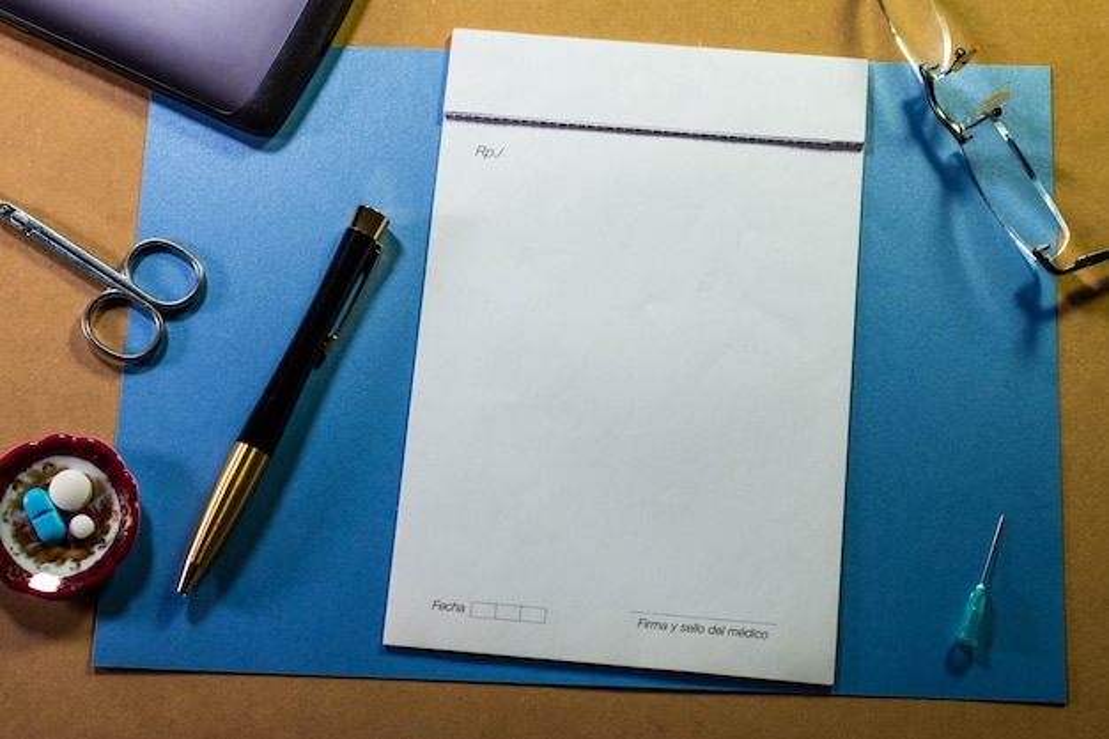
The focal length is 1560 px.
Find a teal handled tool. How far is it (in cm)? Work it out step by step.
Pixel: (978, 598)
Edge pixels: (964, 645), (1003, 516)
Span in pixels = sqrt((1003 - 964)^2 + (645 - 516)^2) = 135 px
Physical span: about 4.2 cm
Depth = focal length * physical span / span in pixels = 1560 * 4.2 / 135 = 48.5 cm
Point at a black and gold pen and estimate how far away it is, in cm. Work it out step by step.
Pixel: (284, 390)
Edge pixels: (181, 592), (380, 213)
Span in pixels = sqrt((380 - 181)^2 + (592 - 213)^2) = 428 px
Physical span: about 13.4 cm
Depth = focal length * physical span / span in pixels = 1560 * 13.4 / 428 = 48.8 cm
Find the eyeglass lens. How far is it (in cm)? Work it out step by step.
Pixel: (1012, 188)
Edge pixels: (975, 126), (1053, 254)
Span in pixels = sqrt((1053 - 975)^2 + (254 - 126)^2) = 150 px
Physical span: about 4.8 cm
Depth = focal length * physical span / span in pixels = 1560 * 4.8 / 150 = 49.9 cm
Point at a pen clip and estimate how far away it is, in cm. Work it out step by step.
Pixel: (348, 309)
Edge pixels: (317, 365), (380, 245)
Span in pixels = sqrt((380 - 317)^2 + (365 - 245)^2) = 136 px
Physical span: about 4.3 cm
Depth = focal length * physical span / span in pixels = 1560 * 4.3 / 136 = 49.3 cm
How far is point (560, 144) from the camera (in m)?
0.504
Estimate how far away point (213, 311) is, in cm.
49.9
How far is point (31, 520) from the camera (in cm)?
47.5
